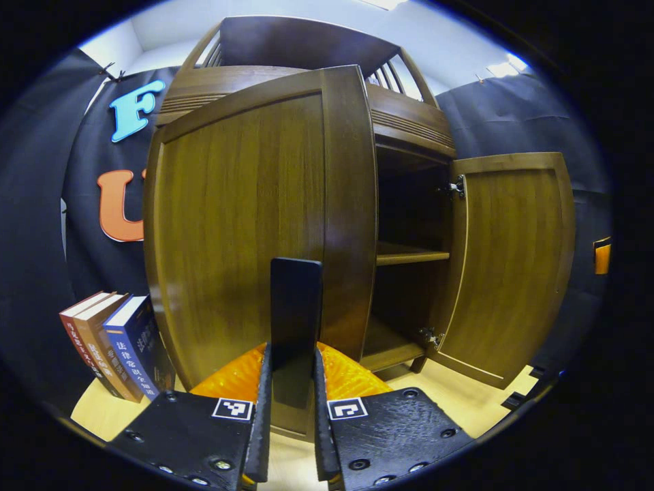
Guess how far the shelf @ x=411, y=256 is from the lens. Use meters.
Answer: 0.357 meters
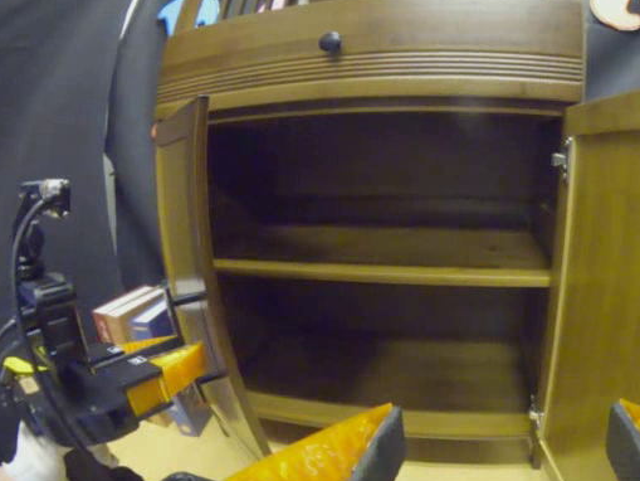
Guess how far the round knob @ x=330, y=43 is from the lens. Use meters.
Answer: 0.419 meters
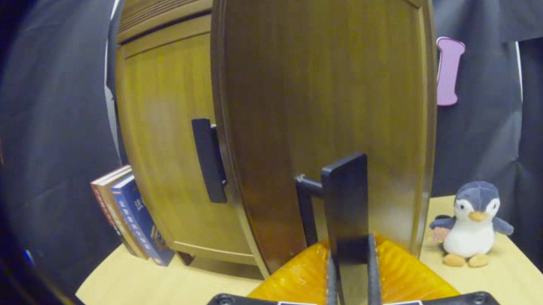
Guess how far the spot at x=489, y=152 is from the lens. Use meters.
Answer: 0.681 meters
